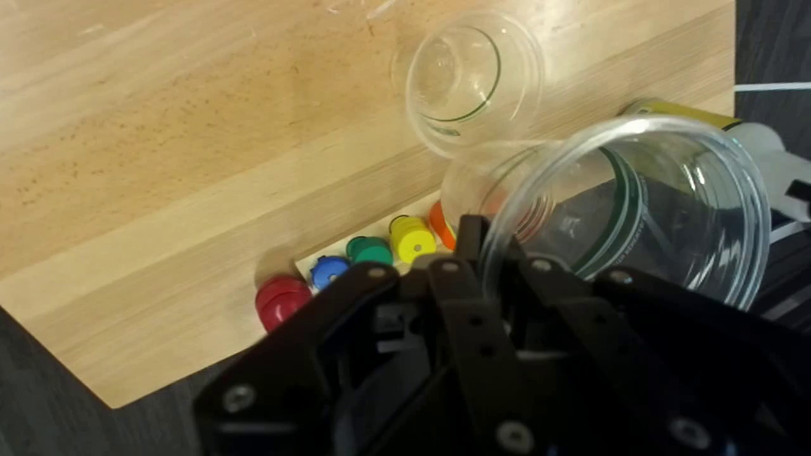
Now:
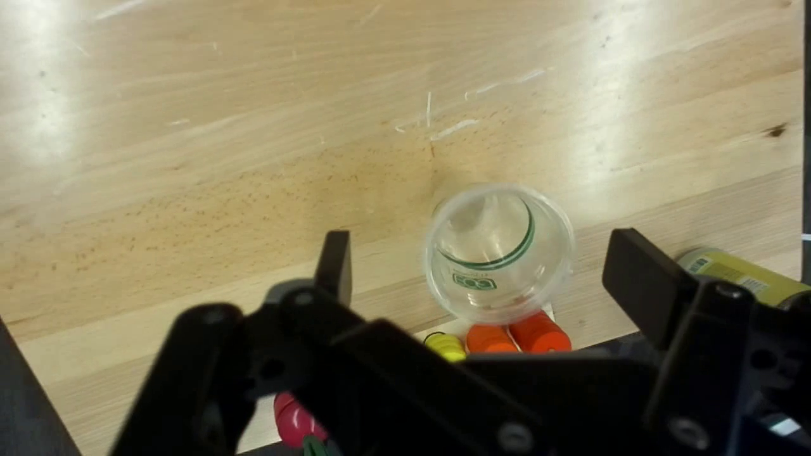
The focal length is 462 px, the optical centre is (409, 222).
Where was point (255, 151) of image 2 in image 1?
[183, 52]
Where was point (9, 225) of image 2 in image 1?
out of view
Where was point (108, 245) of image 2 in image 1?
[50, 174]
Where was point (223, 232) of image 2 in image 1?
[169, 145]
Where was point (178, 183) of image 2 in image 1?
[108, 98]
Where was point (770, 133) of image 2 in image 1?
out of view
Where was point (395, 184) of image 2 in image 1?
[338, 71]
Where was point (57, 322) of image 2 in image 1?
[18, 260]
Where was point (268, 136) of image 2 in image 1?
[194, 33]
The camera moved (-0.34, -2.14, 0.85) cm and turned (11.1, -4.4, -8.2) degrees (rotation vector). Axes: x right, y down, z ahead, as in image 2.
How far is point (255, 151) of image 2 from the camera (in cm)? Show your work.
In image 1: (183, 52)
Lens distortion: small
Without the rotation = (183, 52) rotated by (-11.1, 4.4, 8.2) degrees = (254, 126)
Disparity in y = 126 − 151 = -25 px
Pixels from centre = 126 − 222 = -96 px
Depth = (focal length × move down − pixels from centre × move ahead) ÷ disparity = (462 × (-2.14) − (-96) × 0.85) ÷ (-25) = (-988.68 − (-81.6)) ÷ (-25) = -907.08 ÷ (-25) = 36.3 cm
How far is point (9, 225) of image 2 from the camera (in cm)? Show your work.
In image 1: out of view, so can't triangulate
Estimated depth ≈ 35.7 cm
